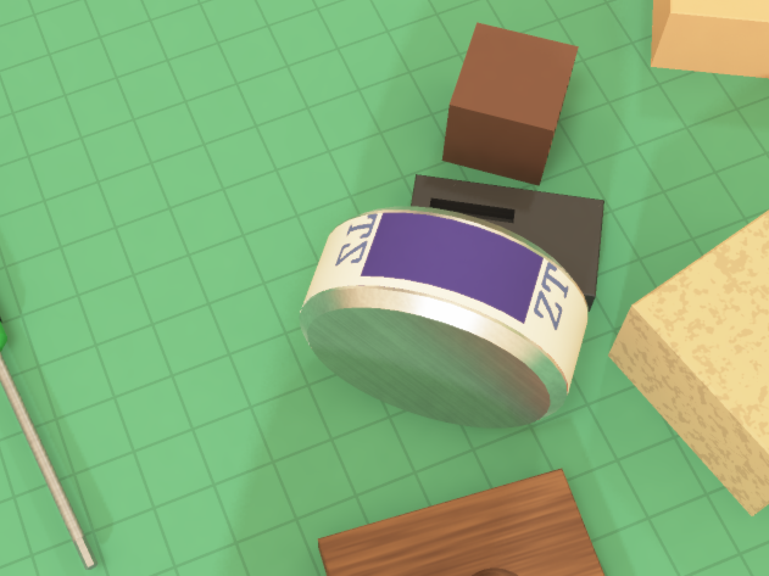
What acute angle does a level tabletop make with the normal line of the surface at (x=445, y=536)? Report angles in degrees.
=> 90 deg
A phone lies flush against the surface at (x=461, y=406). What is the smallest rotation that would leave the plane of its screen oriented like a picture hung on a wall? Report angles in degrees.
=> 0 deg
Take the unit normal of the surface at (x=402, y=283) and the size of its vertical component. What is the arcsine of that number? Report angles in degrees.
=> 74 deg
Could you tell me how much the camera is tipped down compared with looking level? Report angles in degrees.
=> 64 deg
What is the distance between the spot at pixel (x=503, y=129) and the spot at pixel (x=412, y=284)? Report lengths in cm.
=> 10.8 cm
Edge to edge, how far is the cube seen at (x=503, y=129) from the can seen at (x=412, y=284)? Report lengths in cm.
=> 6.5 cm
